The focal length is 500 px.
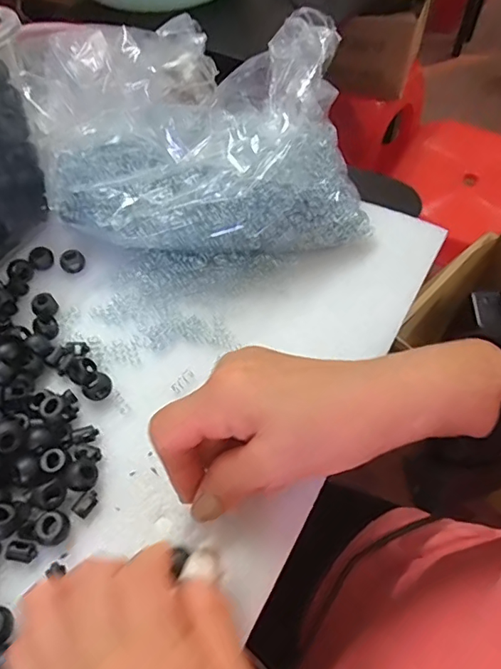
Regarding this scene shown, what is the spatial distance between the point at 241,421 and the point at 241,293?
5.80 inches

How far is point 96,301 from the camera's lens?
14.25 inches

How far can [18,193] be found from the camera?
0.369m

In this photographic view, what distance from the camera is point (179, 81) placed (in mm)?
474

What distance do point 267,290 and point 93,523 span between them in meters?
0.186

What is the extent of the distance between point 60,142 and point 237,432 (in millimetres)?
253

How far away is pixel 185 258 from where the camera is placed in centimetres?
37.0

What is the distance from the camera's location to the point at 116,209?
0.361 m

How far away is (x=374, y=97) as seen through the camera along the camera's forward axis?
3.240ft

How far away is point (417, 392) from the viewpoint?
0.782 feet

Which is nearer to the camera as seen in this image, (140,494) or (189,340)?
(140,494)

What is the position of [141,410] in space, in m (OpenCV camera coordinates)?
(-0.068, 0.047, 0.315)

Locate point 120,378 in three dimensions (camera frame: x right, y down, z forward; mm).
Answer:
(-84, 28, 327)

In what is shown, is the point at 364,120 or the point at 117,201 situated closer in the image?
the point at 117,201

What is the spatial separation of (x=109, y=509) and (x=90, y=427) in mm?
51

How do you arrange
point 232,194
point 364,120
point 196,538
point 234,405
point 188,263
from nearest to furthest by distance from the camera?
1. point 234,405
2. point 196,538
3. point 232,194
4. point 188,263
5. point 364,120

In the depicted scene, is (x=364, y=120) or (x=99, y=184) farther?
(x=364, y=120)

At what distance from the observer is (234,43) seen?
0.686m

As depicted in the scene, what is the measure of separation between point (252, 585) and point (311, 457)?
0.298 feet

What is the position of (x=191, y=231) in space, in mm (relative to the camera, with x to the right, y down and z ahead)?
(-41, -71, 343)

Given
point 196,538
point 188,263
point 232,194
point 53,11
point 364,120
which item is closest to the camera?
point 196,538

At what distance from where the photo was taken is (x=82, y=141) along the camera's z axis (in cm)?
35.2

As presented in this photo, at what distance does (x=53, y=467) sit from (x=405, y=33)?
90.7 cm
